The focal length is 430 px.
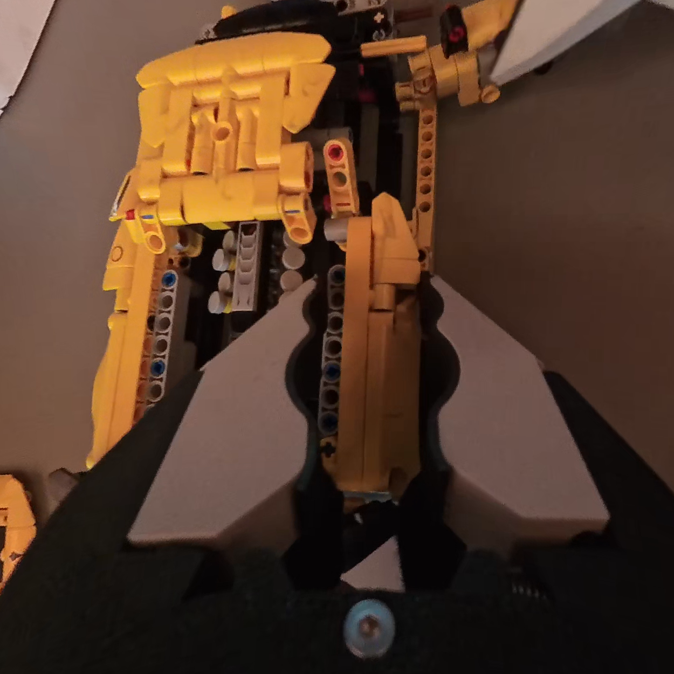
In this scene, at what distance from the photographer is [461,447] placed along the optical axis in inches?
2.98

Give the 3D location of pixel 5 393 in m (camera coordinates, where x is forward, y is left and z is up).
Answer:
(0.246, 0.169, -0.029)

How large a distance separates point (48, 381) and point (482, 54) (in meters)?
0.250

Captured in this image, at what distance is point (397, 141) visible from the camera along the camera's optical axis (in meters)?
0.175

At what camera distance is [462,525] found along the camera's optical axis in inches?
2.80

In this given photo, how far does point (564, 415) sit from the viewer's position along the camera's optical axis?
8.0 cm

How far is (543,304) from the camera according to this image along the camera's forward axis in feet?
0.541

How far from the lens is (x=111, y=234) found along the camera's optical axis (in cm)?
23.8

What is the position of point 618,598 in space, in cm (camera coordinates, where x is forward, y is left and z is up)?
(5.3, -3.7, -3.4)

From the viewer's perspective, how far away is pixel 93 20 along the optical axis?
0.863ft

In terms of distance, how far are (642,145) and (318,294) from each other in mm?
146

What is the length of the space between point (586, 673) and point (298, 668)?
0.031m

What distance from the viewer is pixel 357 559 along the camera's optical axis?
130mm

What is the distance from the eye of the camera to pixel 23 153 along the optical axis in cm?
26.6

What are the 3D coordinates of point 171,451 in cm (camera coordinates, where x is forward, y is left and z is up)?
(8.0, 2.8, -2.0)
